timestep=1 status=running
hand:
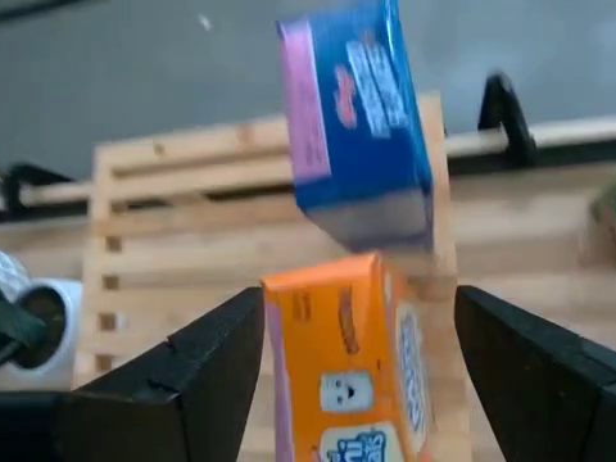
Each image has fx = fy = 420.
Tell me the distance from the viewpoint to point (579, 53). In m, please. 1.199
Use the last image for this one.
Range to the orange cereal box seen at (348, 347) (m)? 0.109
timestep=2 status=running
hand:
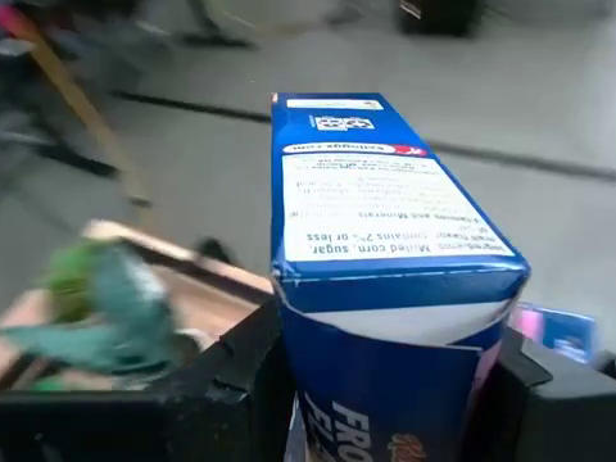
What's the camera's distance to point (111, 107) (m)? 2.855
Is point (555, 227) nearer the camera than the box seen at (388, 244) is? no
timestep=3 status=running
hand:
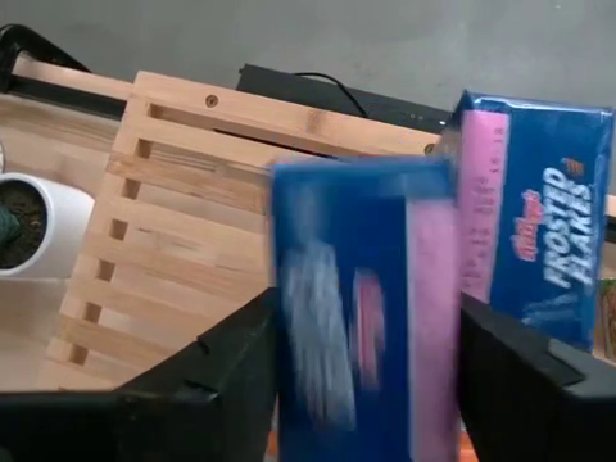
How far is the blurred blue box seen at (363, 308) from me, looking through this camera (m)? 0.085
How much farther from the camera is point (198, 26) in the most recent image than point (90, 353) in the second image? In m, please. 0.970
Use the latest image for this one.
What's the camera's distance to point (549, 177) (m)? 0.111
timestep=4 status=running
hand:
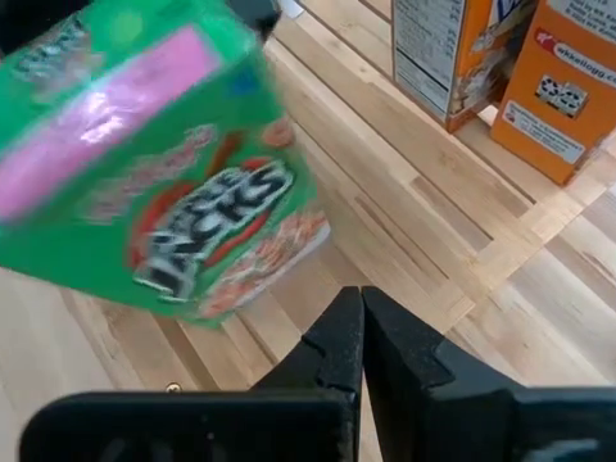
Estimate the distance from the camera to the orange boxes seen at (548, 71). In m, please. 0.144
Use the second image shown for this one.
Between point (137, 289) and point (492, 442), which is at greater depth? point (137, 289)
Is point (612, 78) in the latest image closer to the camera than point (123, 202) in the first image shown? yes
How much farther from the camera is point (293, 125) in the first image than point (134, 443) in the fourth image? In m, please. 0.096
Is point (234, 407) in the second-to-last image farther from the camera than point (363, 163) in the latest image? no
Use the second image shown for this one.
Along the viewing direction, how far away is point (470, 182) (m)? 1.767
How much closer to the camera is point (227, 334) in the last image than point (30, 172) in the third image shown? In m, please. 0.282
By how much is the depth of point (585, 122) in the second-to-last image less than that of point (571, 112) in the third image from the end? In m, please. 1.774
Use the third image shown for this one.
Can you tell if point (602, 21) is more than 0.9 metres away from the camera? yes
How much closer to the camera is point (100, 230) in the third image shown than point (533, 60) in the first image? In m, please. 0.965
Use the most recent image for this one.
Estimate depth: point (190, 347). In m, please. 0.196
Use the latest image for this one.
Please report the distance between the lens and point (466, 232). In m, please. 0.188
